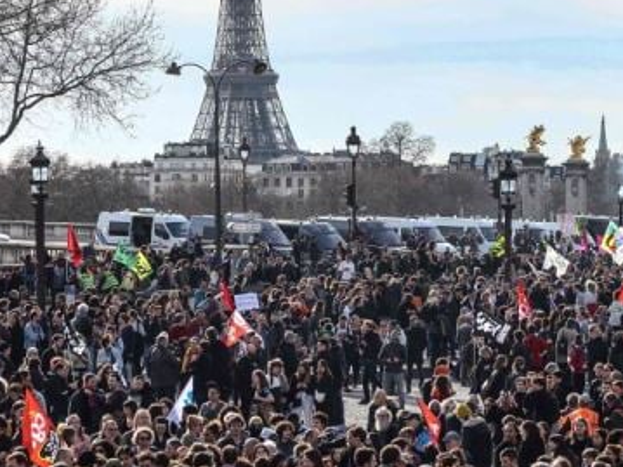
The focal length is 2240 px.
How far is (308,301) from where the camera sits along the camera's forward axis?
1537 inches

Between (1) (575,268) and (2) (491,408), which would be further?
(1) (575,268)

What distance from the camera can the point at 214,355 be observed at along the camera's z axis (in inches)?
1200

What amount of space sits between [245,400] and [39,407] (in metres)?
9.20

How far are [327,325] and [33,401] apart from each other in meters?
15.8

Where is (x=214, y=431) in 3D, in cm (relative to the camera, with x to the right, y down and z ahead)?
(-91, 185, 2106)

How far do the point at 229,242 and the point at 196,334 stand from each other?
37996mm

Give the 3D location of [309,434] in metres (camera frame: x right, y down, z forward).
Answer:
(-0.01, 1.80, 19.98)

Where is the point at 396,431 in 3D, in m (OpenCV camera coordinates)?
(0.82, 1.91, 21.59)

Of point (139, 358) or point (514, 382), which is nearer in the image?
point (514, 382)

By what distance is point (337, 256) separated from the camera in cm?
5363

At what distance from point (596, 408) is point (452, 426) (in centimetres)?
301

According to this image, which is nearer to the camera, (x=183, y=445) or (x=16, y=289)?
(x=183, y=445)

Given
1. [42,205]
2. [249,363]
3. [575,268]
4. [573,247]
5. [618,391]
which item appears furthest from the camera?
[573,247]

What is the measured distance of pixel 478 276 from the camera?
43574mm

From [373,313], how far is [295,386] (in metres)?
10.1

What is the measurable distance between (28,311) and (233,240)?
3811 cm

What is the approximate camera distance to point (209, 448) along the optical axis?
61.1 feet

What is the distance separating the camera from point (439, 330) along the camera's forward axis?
120 feet

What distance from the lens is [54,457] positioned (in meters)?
18.6

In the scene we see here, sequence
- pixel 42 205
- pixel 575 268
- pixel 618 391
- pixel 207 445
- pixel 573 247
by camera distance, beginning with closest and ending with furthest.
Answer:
1. pixel 207 445
2. pixel 618 391
3. pixel 42 205
4. pixel 575 268
5. pixel 573 247

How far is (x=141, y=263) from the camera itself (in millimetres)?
41776

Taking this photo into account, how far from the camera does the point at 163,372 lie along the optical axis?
3047 centimetres
